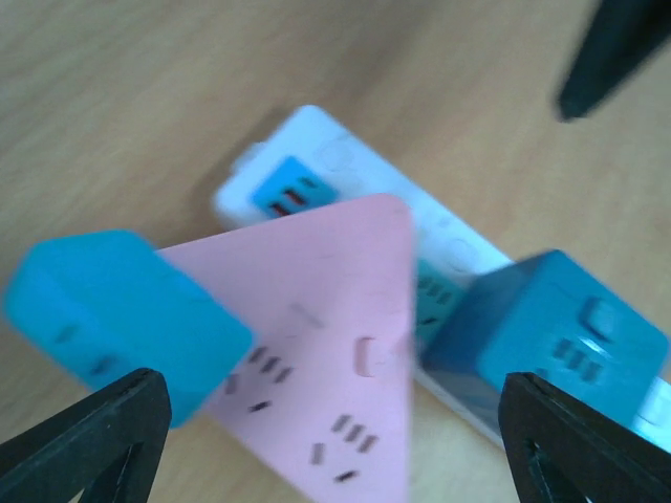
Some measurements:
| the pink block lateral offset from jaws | left 0.7 cm |
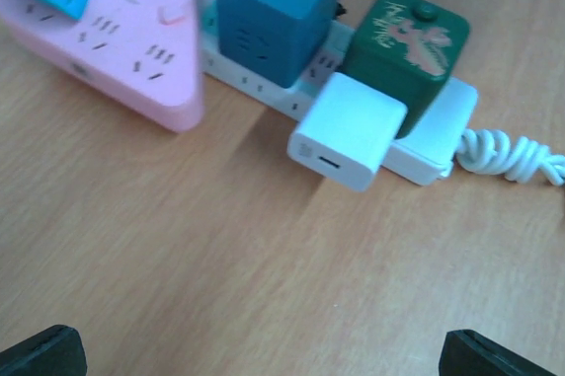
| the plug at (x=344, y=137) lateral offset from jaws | right 4.2 cm |
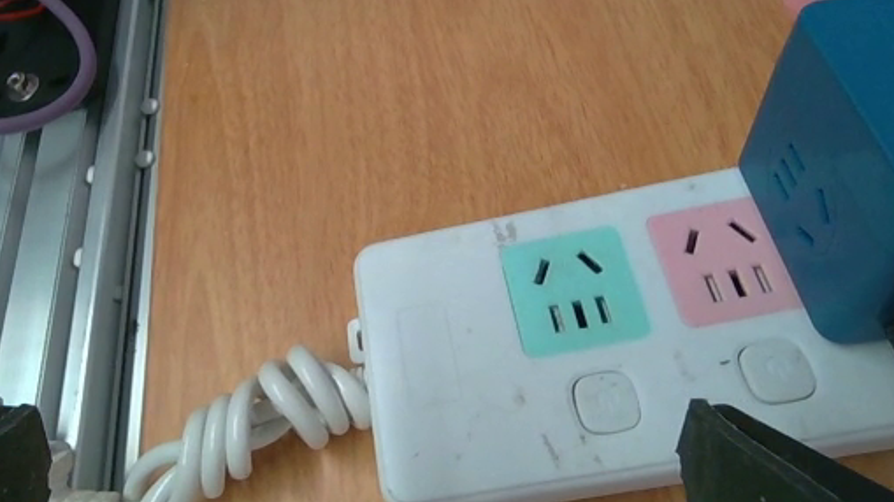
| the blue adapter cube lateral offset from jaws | right 10.1 cm |
